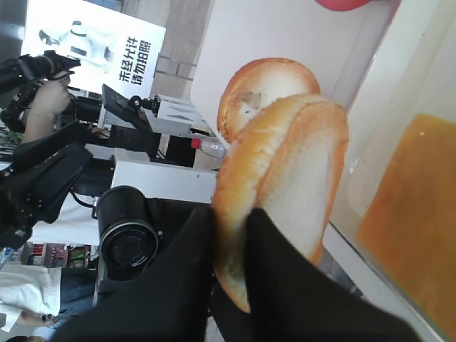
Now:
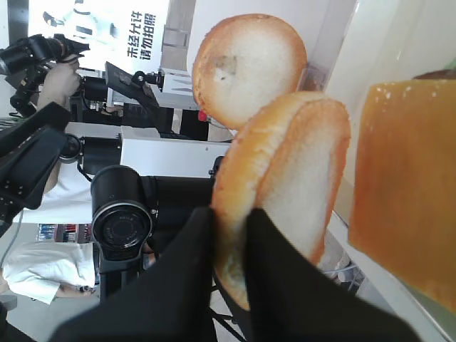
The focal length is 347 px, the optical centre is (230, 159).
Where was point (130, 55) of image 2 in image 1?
[122, 78]
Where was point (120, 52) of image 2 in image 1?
[112, 75]
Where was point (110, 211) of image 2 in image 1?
[119, 230]
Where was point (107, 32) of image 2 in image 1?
[101, 55]
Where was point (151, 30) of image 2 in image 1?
[145, 57]
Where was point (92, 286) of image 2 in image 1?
[56, 314]
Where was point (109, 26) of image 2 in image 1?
[104, 49]
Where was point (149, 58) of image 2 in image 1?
[140, 83]
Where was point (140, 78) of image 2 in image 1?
[137, 102]
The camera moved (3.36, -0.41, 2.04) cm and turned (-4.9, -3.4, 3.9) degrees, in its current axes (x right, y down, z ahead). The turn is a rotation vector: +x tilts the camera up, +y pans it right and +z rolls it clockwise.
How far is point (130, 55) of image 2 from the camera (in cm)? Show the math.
Same point in image 1: (122, 78)
Lens distortion: small
With the camera's turn undone = (122, 78) rotated by (4.9, 3.4, -3.9) degrees = (136, 55)
Shift in x = 136 - 130 = 6 px, too small to triangulate
Depth by eye ~ 263.7 cm
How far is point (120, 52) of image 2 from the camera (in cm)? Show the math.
Same point in image 1: (112, 75)
Lens distortion: small
With the camera's turn undone = (112, 75) rotated by (4.9, 3.4, -3.9) degrees = (126, 52)
Shift in x = 126 - 120 = 6 px, too small to triangulate
Depth by eye ~ 261.1 cm
